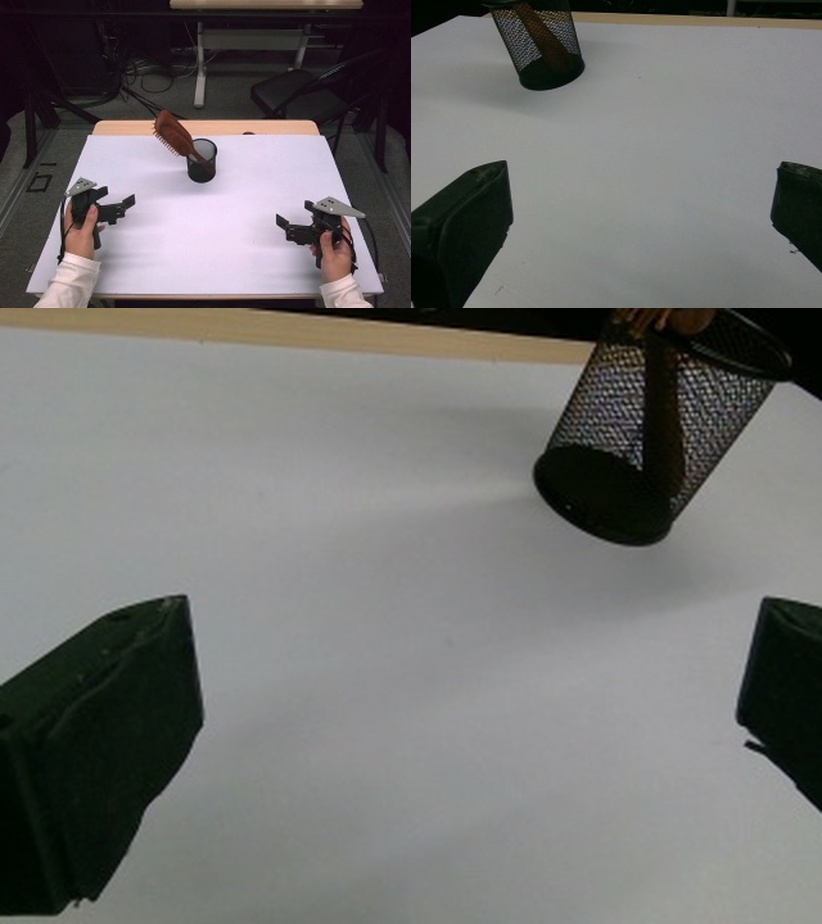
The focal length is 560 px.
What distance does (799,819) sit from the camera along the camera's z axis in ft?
0.644

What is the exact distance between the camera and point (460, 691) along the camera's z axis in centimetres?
19.7

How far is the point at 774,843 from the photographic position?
0.613ft

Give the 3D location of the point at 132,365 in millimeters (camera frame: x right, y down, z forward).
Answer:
(-138, -125, 282)

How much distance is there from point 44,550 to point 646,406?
0.795 ft

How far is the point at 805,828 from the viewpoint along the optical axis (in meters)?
0.195

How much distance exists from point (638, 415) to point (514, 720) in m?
0.150

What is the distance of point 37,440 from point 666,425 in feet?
0.864

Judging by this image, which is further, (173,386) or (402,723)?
(173,386)

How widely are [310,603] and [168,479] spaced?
0.085 m

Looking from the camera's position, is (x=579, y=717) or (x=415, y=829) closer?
(x=415, y=829)

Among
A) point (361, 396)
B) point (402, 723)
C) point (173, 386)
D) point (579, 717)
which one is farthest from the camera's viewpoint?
point (361, 396)

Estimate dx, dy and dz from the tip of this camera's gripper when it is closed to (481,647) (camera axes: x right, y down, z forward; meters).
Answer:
(0.013, 0.010, 0.102)

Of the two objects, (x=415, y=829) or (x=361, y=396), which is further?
(x=361, y=396)

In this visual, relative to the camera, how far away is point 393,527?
24.8 cm

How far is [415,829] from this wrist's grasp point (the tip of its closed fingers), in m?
0.079

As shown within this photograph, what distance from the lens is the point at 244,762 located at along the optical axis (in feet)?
0.528

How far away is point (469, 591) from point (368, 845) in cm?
11.4

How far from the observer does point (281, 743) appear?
167mm

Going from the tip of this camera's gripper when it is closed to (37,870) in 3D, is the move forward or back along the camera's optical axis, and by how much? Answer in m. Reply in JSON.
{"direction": "back", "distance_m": 0.052}

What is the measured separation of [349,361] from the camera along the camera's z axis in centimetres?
34.6

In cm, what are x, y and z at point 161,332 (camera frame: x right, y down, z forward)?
(-15.0, -17.1, 34.0)

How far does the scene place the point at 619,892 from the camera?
0.162 m

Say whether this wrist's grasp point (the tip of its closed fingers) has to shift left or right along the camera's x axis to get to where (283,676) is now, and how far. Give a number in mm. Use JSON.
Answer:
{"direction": "left", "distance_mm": 56}

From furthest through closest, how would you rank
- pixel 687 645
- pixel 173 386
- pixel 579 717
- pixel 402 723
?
pixel 173 386 → pixel 687 645 → pixel 579 717 → pixel 402 723

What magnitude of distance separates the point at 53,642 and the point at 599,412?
0.776 ft

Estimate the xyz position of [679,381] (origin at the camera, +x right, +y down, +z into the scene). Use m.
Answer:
(0.112, -0.098, 0.227)
